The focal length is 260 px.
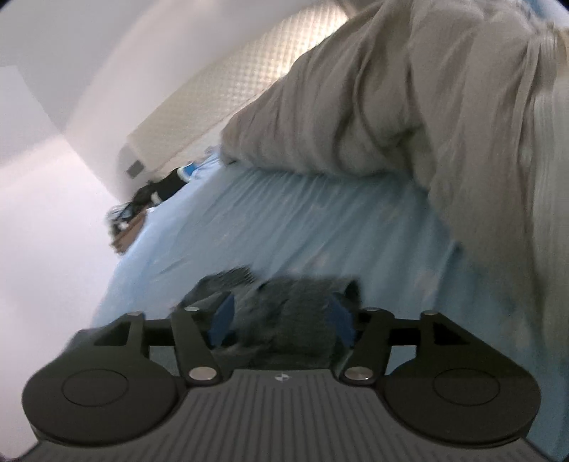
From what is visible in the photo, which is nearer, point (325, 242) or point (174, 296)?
point (325, 242)

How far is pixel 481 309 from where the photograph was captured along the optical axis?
16.6 cm

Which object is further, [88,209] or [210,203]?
[88,209]

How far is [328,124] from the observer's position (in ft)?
1.01

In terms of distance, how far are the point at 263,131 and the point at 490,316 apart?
52.8 cm

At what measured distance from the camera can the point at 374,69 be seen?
225mm

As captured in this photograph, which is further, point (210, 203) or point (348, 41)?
point (210, 203)

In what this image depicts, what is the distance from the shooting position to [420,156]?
0.25 metres

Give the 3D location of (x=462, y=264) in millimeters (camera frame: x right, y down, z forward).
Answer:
(164, 27, 204)

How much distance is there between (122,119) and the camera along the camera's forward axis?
1.52m

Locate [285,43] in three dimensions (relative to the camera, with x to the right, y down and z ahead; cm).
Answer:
(-0.4, -118.3, 132.4)

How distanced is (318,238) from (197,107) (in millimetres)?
1538

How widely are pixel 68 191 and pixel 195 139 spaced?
101.2cm

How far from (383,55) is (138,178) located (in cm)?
202.0

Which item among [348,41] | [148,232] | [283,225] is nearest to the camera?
[348,41]

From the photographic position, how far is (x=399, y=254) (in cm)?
26.1

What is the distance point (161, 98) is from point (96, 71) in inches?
24.82

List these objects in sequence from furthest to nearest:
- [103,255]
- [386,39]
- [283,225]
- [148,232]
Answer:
[103,255]
[148,232]
[283,225]
[386,39]

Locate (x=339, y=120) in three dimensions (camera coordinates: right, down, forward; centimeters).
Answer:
(6.4, -13.8, 29.3)

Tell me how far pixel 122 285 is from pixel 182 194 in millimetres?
609

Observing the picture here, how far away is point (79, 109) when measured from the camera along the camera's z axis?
1392 millimetres

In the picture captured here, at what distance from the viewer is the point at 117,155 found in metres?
1.66

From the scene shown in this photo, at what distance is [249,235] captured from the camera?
1.629 ft
